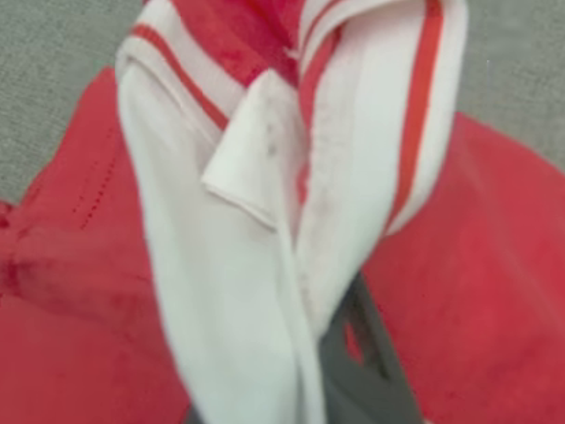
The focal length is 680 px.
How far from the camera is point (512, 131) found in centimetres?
21.1

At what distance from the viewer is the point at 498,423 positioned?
0.161 meters

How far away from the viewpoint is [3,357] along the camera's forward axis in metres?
0.191

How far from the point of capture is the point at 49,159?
21.6 cm

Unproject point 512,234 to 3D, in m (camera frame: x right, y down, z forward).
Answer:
(0.063, 0.006, 0.180)

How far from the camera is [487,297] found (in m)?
0.169

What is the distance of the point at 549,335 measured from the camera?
0.165 m

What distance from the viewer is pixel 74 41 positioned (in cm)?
23.5

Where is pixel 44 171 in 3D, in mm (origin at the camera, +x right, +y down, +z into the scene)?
(-74, -12, 211)

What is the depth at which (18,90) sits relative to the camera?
0.228 m

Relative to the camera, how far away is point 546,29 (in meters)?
0.230

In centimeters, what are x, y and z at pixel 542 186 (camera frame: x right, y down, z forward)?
(7.5, -0.7, 19.1)
